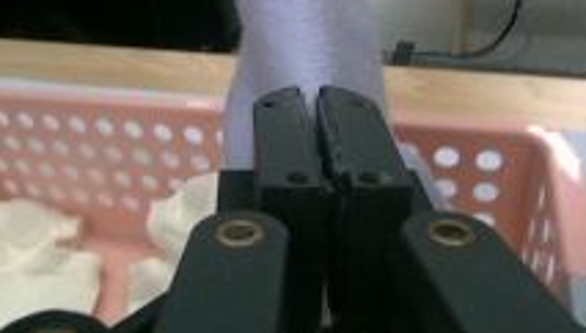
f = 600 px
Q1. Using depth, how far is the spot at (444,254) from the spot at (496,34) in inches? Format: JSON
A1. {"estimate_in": 69.7}

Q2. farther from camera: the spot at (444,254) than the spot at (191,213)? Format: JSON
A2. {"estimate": false}

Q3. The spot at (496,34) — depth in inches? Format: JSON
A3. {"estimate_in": 67.1}

